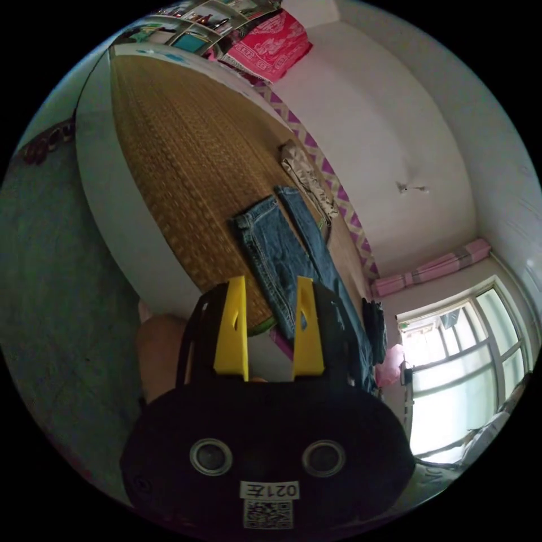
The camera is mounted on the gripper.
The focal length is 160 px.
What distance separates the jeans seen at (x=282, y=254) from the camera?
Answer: about 34.0 cm
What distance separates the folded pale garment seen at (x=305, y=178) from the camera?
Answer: about 61.9 cm
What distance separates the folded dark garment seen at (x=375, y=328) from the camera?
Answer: about 100.4 cm
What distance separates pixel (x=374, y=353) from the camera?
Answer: about 99.9 cm
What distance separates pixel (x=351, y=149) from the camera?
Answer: about 168.6 cm
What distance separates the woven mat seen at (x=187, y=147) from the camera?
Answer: about 20.6 cm
